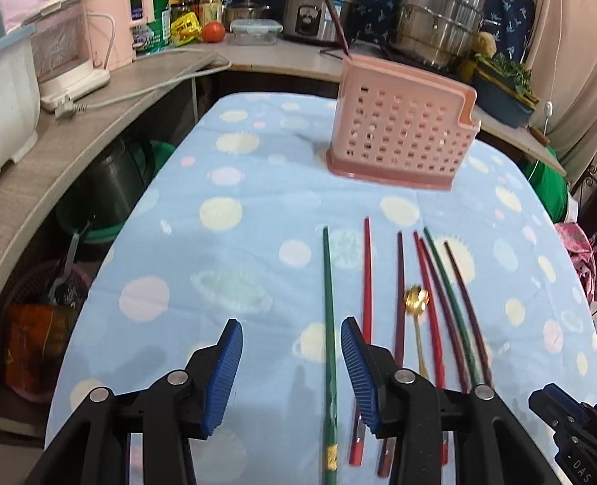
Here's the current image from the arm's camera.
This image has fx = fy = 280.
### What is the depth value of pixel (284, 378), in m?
0.187 m

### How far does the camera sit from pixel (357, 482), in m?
0.138 m

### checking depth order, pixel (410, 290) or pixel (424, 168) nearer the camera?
pixel (410, 290)

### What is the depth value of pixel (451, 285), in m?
0.254 m

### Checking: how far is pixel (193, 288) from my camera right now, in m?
0.224 m

